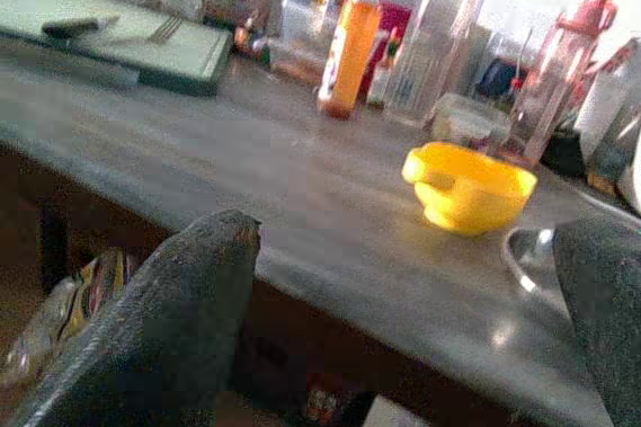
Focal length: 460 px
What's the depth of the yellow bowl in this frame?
373 mm
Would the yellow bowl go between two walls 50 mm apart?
no
